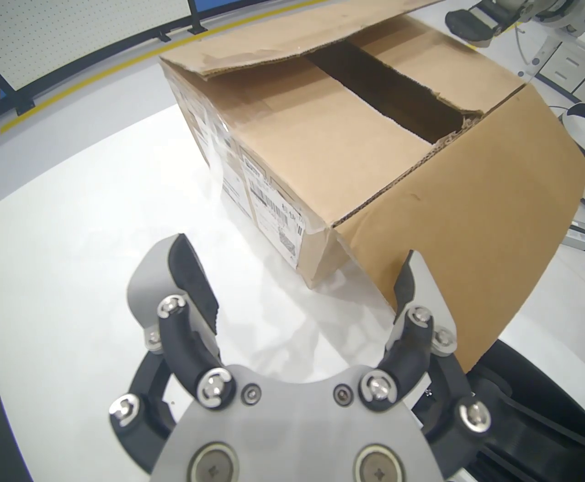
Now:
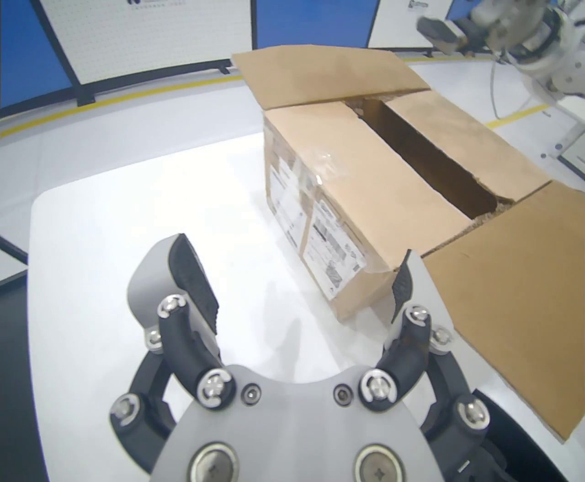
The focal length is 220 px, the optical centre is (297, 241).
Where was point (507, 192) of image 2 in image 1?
[475, 104]
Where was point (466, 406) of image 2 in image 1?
on the gripper
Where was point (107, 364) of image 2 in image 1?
[70, 383]
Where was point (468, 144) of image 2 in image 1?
[425, 55]
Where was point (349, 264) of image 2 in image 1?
[292, 227]
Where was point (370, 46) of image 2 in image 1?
out of view
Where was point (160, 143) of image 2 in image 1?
[112, 135]
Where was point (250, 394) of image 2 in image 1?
on the gripper
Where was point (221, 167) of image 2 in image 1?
[157, 144]
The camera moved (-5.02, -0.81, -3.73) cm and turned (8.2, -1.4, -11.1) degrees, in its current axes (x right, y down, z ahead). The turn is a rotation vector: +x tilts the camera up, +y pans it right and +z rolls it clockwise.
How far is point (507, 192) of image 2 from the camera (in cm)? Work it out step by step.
Match in image 1: (475, 104)
Lens distortion: too large to triangulate
Estimated depth ≈ 22.5 cm
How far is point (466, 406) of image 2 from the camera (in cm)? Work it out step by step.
Match in image 1: it moves with the camera, so can't triangulate
Estimated depth ≈ 6.1 cm
